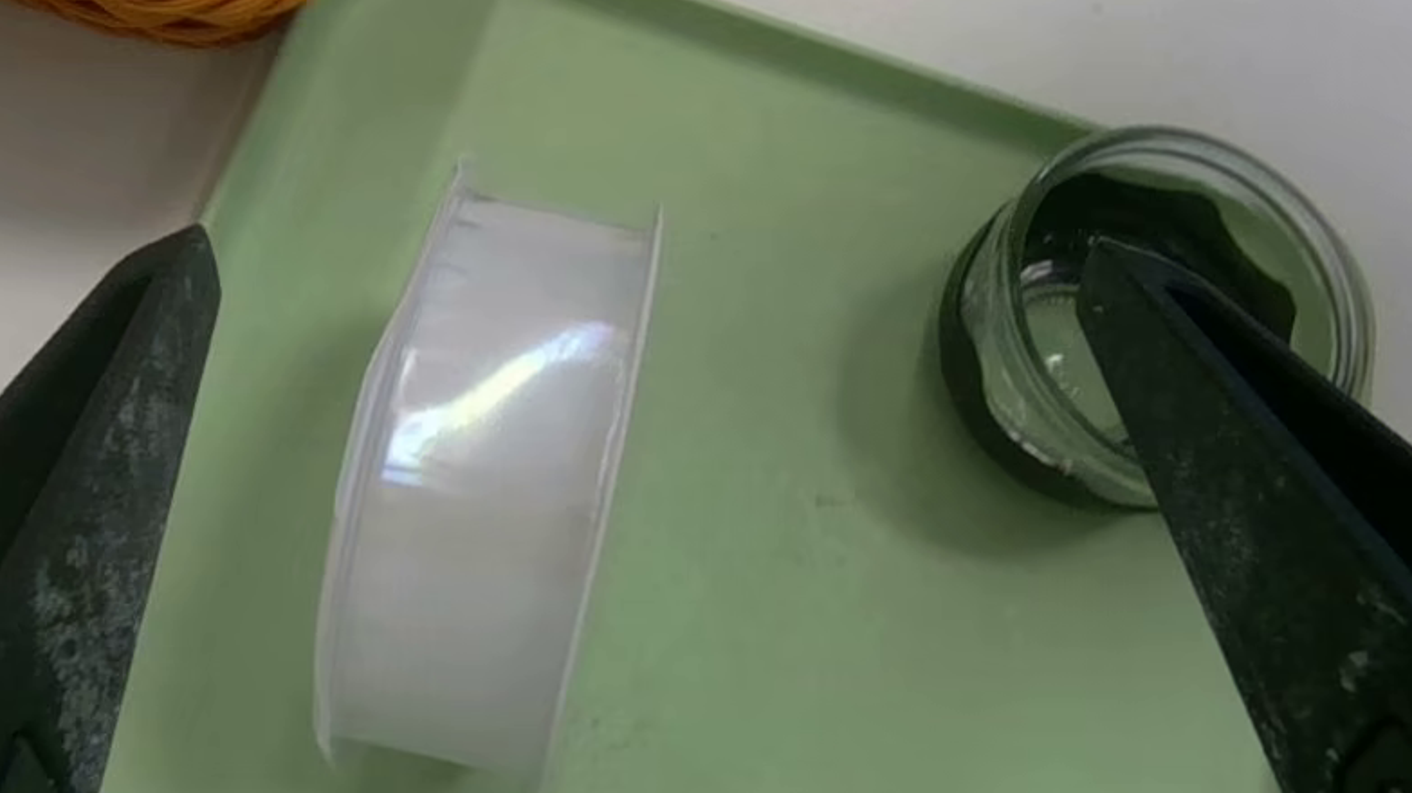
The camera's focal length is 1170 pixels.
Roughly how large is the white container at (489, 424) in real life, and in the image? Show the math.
Actual size ≈ 8.4 cm
Opposite edges: (418, 753), (535, 210)
Size in the image = √((535 - 418)² + (753 - 210)²) = 555 px
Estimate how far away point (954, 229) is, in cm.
28.5
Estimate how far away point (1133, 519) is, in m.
0.264
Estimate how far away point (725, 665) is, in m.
0.248
